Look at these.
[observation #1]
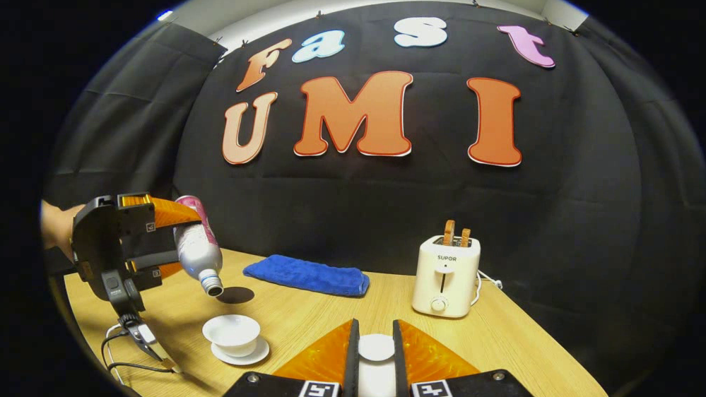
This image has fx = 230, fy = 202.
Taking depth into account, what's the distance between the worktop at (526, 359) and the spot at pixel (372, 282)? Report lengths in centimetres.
43.7 centimetres.
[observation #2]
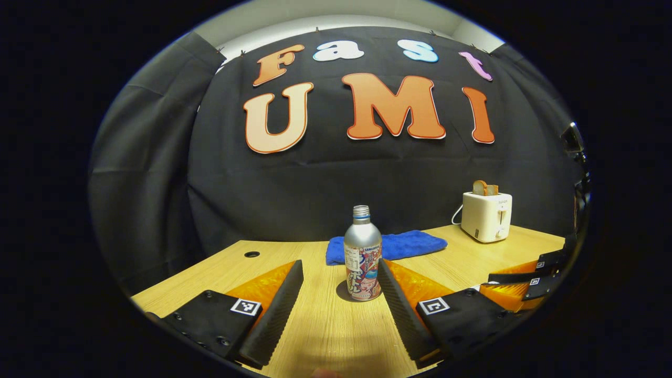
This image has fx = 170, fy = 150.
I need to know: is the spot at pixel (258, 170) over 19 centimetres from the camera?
Yes.
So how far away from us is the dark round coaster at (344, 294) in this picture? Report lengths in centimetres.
19.7 centimetres.
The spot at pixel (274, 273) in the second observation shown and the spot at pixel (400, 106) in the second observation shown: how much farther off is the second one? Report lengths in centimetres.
23.8 centimetres.
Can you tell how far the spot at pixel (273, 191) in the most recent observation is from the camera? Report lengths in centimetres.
40.0 centimetres.
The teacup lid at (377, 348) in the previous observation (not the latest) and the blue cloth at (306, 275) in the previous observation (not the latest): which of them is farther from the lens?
The blue cloth.
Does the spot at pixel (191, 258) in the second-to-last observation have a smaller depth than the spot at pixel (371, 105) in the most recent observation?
Yes.
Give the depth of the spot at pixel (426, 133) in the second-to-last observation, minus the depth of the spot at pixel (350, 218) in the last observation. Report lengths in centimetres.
13.2 centimetres.
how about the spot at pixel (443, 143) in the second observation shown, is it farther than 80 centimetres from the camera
No.
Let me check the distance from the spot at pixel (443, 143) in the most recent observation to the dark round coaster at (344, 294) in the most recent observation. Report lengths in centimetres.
45.0 centimetres.
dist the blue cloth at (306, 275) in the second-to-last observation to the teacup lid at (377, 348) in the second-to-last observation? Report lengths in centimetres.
48.6 centimetres.
